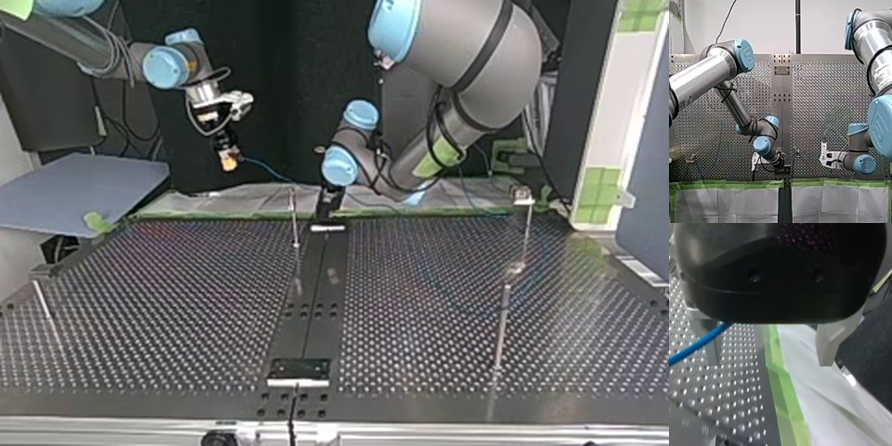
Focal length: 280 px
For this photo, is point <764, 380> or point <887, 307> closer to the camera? point <764, 380>
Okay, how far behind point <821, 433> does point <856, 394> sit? about 34.4 centimetres
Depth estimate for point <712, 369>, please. about 33.7 centimetres
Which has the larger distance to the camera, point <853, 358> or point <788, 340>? point <853, 358>
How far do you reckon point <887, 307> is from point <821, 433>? about 59.0 centimetres
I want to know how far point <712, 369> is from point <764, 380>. about 9.4 centimetres
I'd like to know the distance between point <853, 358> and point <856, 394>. about 15.7 centimetres
